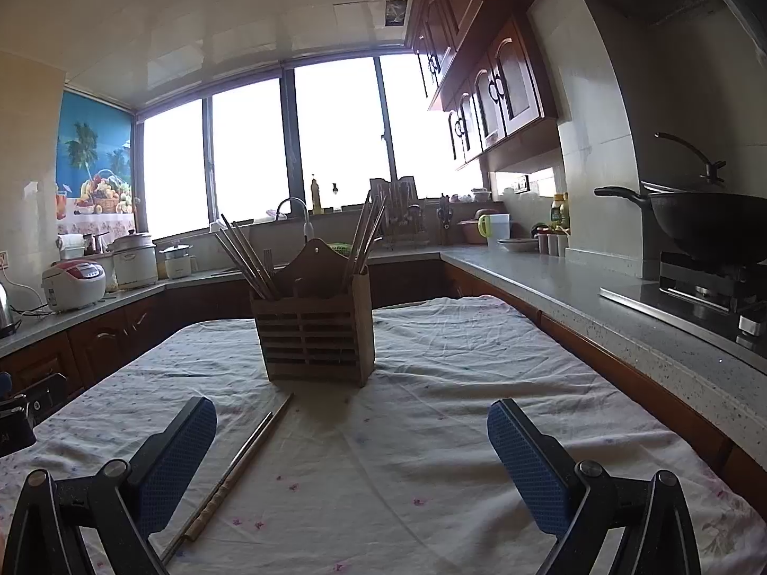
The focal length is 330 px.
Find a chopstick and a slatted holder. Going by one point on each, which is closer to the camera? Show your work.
Chopstick: pixel (203, 513), depth ≈ 19.2 cm
Slatted holder: pixel (315, 334), depth ≈ 40.0 cm
Depths: 19.2 < 40.0
Closer to the camera: chopstick
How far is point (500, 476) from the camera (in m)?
0.205
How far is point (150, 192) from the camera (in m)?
2.156
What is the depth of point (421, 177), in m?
2.019
